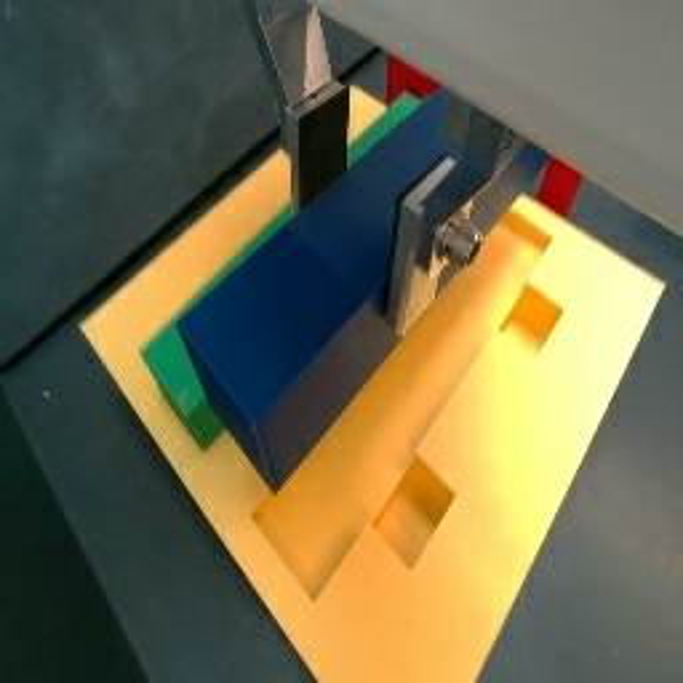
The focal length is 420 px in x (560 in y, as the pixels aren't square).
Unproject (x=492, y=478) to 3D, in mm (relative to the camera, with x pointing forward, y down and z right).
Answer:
(185, 45, 71)

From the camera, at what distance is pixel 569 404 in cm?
19.9

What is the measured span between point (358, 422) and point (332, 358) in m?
0.093

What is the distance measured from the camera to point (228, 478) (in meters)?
0.191

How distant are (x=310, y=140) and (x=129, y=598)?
20.2 centimetres

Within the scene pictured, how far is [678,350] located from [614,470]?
3.43 inches

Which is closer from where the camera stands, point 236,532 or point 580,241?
point 236,532

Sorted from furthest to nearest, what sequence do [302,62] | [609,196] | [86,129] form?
[609,196]
[86,129]
[302,62]

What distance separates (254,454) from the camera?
0.405 ft

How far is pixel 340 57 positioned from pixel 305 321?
13.96 inches

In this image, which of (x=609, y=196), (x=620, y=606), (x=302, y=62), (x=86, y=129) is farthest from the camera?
(x=609, y=196)

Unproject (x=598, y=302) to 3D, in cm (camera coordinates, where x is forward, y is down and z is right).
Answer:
(22.3, -1.7, 14.3)

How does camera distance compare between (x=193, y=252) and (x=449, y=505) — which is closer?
(x=449, y=505)

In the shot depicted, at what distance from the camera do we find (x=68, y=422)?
26.8 centimetres

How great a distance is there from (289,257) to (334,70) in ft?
1.085

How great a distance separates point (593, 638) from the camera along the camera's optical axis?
20.2 centimetres

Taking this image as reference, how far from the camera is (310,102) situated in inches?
5.06

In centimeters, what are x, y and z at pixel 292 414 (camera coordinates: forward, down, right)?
(12.0, 1.5, -1.2)

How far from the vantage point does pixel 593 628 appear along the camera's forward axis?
20.4cm

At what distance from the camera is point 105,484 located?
0.816 ft

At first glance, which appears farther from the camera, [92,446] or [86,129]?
[86,129]

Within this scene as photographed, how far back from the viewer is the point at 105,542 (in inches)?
9.21

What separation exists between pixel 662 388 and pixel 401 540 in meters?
0.188
